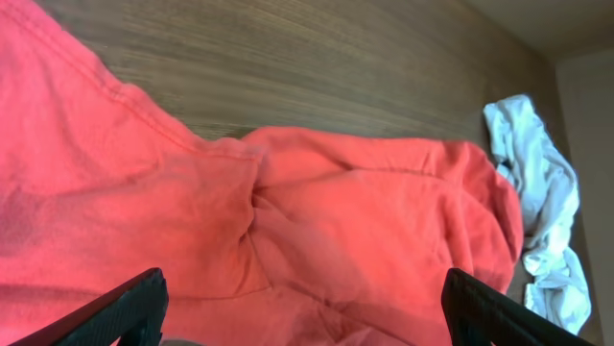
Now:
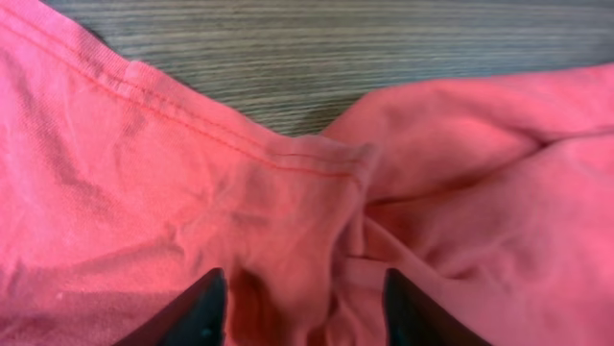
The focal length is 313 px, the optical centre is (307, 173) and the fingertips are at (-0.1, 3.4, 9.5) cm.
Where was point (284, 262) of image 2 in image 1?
[203, 204]
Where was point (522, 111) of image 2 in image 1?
[340, 152]
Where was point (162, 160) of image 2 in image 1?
[133, 144]
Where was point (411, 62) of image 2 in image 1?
[287, 118]
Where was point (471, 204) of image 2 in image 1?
[309, 191]
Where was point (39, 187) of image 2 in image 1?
[47, 144]
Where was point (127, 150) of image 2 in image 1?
[112, 133]
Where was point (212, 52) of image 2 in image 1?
[173, 87]
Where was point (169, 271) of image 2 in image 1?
[126, 203]
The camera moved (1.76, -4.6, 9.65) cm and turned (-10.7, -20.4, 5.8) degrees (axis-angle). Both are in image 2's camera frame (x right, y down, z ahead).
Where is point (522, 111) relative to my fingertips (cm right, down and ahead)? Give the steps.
Same point in image 1: (340, 152)
Lens distortion: small
With the camera's turn undone = (340, 152) rotated by (10.7, 20.4, -5.8) degrees = (460, 75)
Shift in x = 460 − 522 = -62 px
Pixels from centre = 460 − 307 = 153 px
Depth = (focal length × move right − pixels from centre × move ahead) / shift = (313 × 1.76 − 153 × 9.65) / (-62) = (550.88 − 1476.45) / (-62) = -925.57 / (-62) = 14.9 cm
Right of the camera ≈ 10.4 cm
Down from the camera ≈ -3.1 cm
From the fingertips = (right, down, depth) − fingertips = (10.4, -3.1, 14.9) − (-0.1, 3.4, 9.5) = (10.5, -6.5, 5.4) cm
Between the fingers? no
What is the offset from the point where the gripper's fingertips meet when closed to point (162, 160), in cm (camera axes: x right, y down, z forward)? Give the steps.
Same point in image 1: (133, 144)
Lens distortion: small
With the camera's turn undone = (133, 144) rotated by (10.7, 20.4, -5.8) degrees = (252, 101)
Shift in x = 252 − 162 = 90 px
Pixels from centre = 252 − 307 = -55 px
Depth = (focal length × move right − pixels from centre × move ahead) / shift = (313 × 1.76 − (-55) × 9.65) / 90 = (550.88 − (-530.75)) / 90 = 1081.63 / 90 = 12.0 cm
Right of the camera = (x − centre x) × depth / focal length = (162 − 307) × 12.0 / 313 = -5.6 cm
Down from the camera = (y − centre y) × depth / focal length = (160 − 173) × 12.0 / 313 = -0.5 cm
From the fingertips = (right, down, depth) − fingertips = (-5.6, -0.5, 12.0) − (-0.1, 3.4, 9.5) = (-5.5, -3.9, 2.5) cm
Between the fingers? no
